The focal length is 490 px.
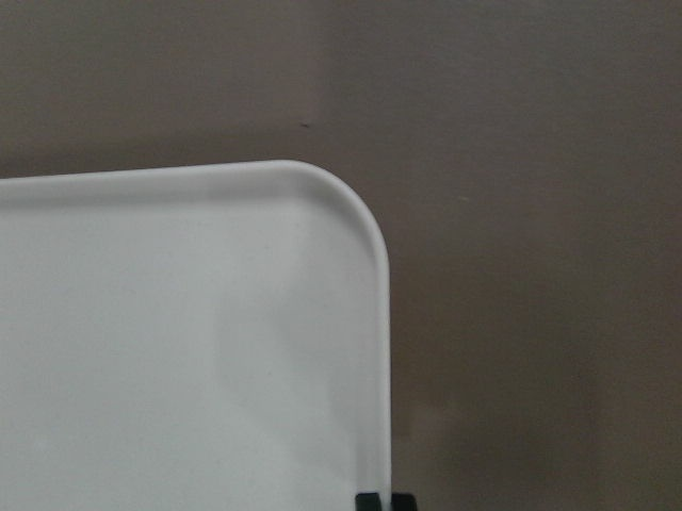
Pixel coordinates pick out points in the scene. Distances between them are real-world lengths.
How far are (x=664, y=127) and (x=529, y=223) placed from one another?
54 millimetres

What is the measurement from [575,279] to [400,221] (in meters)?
0.07

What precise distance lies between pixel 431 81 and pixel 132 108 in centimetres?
13.2

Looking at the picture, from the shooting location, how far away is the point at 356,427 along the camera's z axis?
0.18 meters

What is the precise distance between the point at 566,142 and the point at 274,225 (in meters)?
0.11

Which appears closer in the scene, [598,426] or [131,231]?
[598,426]

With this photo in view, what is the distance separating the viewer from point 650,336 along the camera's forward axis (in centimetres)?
17.5

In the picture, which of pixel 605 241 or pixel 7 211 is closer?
pixel 605 241

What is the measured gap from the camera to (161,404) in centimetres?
19.6

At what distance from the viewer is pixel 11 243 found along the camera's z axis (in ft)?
0.71

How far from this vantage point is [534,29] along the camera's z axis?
0.573ft

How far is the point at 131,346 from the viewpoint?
0.657 ft

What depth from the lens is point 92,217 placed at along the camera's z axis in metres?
0.21

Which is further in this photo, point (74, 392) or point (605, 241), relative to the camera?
point (74, 392)

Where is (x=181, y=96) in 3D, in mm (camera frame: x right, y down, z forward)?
(-70, -69, 214)

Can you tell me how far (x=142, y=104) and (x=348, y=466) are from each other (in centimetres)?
17.6

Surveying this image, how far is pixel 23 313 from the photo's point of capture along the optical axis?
211mm

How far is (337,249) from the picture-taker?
0.19m

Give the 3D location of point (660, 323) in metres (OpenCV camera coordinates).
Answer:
(0.112, 0.025, 0.174)

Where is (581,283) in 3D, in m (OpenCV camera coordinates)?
(0.087, 0.011, 0.180)

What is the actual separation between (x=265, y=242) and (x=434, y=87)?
0.288 feet
